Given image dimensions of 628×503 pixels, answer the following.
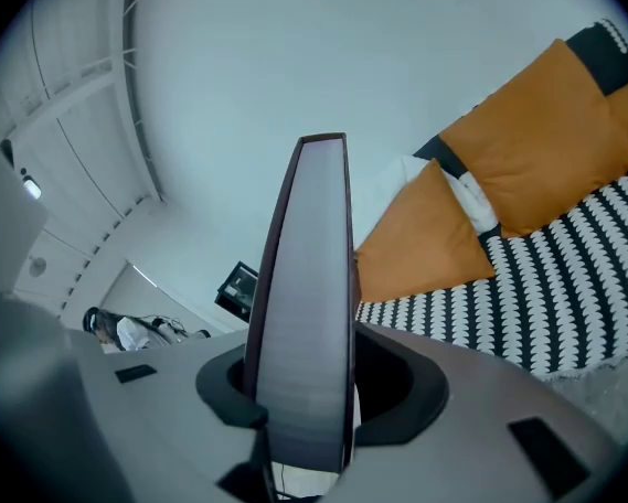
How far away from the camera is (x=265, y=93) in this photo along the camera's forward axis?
0.543 m

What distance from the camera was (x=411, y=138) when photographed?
478 mm

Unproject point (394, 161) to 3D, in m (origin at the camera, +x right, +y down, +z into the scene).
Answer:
(0.317, -0.352, 0.559)

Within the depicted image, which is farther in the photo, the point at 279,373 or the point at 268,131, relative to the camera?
the point at 268,131

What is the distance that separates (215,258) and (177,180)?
111.0 cm

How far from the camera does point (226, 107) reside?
25.64 inches

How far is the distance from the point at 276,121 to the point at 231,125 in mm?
323

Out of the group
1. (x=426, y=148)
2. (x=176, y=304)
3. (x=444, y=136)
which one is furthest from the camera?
(x=176, y=304)

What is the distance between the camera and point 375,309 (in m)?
0.659

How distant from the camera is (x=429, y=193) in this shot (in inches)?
17.36

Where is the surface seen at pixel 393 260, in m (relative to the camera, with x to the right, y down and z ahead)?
(0.284, 0.036, 0.561)

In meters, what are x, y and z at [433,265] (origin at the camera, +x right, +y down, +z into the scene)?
(0.354, 0.046, 0.431)

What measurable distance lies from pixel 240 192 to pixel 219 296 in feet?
3.777

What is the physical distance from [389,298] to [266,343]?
25.22 inches

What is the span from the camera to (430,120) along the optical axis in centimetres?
39.8

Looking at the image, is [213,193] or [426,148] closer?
[426,148]

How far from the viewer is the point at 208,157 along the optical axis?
3.300 ft

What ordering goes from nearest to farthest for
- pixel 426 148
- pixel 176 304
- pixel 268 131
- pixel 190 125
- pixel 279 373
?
pixel 279 373, pixel 426 148, pixel 268 131, pixel 190 125, pixel 176 304

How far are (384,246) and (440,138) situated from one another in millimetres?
428

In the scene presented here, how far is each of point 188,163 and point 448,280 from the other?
189.1 centimetres

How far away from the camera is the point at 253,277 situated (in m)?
1.656

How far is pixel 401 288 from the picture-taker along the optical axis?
54.3 cm

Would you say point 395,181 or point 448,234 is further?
point 395,181
